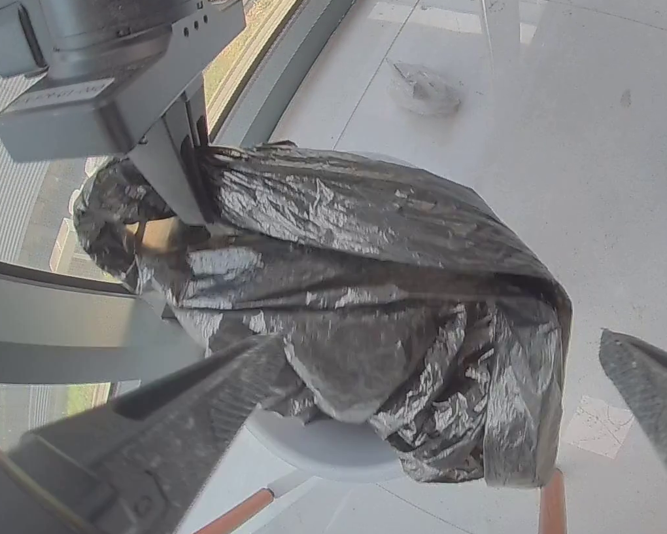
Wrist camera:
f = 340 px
In the real scene, the spot at pixel column 603, row 240 and the spot at pixel column 621, row 193 are separated by 3 inches, point to point.
Between the spot at pixel column 351, row 24 and the spot at pixel column 609, row 139, the distance is 20 inches.
The spot at pixel column 603, row 240 and the spot at pixel column 465, row 53 differ in depth, and the closer of them is the spot at pixel column 603, row 240.
